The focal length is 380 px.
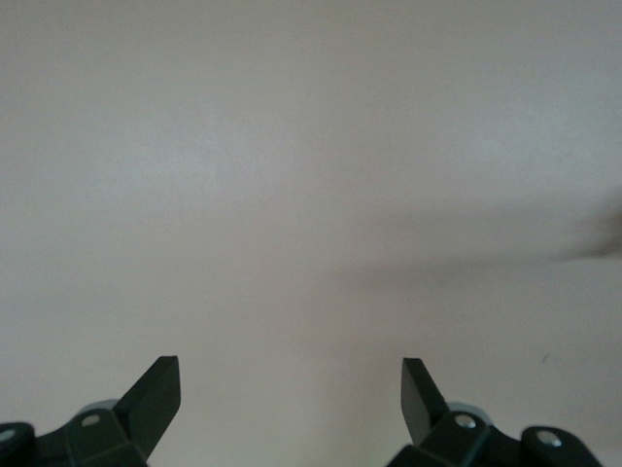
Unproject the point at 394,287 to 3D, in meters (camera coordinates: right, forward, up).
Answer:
(0.133, 0.626, -0.083)

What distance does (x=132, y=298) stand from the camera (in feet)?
2.087

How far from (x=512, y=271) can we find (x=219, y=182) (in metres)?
0.502

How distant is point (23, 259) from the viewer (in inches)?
24.77

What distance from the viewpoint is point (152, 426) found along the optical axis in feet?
0.422

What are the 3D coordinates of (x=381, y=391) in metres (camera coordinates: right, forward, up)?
(0.117, 0.653, -0.267)

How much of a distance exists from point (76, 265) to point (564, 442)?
70.8 cm

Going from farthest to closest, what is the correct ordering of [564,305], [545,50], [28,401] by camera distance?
1. [28,401]
2. [564,305]
3. [545,50]

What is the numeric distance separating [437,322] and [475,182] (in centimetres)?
23.8

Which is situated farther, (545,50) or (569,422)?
(569,422)

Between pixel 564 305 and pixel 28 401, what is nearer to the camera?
pixel 564 305

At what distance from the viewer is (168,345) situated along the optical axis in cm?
64.8

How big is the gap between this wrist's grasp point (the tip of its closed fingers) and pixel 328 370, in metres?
0.514

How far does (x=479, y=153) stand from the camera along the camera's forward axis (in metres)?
0.591

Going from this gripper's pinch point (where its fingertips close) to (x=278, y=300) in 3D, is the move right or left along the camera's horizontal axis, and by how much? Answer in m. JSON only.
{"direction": "left", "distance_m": 0.049}

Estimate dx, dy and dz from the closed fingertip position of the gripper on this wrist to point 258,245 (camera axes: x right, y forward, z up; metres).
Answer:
(-0.082, 0.455, 0.049)

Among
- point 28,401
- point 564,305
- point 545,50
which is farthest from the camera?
point 28,401

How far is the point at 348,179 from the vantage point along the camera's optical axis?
0.601 m

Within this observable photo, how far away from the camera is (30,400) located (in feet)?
2.187

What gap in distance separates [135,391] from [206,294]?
531 millimetres

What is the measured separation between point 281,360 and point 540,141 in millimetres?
552

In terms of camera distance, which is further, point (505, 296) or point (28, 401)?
point (28, 401)

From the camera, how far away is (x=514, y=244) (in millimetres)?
612

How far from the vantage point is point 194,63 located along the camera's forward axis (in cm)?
57.9

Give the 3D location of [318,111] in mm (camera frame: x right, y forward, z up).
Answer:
(7, 587, 197)

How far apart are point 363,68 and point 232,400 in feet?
1.949

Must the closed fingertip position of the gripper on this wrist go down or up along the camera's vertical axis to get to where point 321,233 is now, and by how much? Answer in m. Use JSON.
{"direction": "up", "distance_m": 0.068}
